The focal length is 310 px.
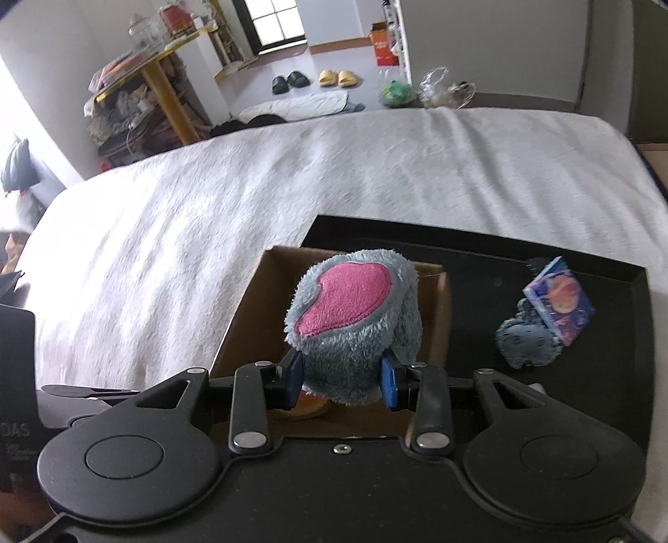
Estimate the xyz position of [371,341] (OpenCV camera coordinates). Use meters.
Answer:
(0.010, 0.025, 0.111)

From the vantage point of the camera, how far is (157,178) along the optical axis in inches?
23.63

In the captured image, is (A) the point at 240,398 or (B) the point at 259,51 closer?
(A) the point at 240,398

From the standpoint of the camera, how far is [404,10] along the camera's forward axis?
0.91m

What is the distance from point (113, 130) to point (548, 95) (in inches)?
84.60

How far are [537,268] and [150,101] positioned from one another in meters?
1.61

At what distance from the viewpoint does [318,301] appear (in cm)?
12.2

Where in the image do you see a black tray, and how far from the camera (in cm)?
[480,267], 30.4 cm

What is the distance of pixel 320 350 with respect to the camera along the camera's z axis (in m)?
0.11

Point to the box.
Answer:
(251,318)

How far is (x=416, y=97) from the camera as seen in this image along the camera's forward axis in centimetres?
120.3

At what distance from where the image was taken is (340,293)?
122 mm

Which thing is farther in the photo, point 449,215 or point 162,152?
point 162,152

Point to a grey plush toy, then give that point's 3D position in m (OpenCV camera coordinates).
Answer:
[355,318], at (0.004, 0.017, 0.115)

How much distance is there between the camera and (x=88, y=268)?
489 millimetres

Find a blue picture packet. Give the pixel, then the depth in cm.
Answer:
[559,301], 23.3 cm

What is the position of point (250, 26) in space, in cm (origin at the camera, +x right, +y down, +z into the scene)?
(-91.9, -241.0, 220.4)

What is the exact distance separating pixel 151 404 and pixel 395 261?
103mm

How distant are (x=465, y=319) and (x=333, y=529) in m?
0.27

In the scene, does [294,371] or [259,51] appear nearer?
[294,371]

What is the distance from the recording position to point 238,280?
373 millimetres
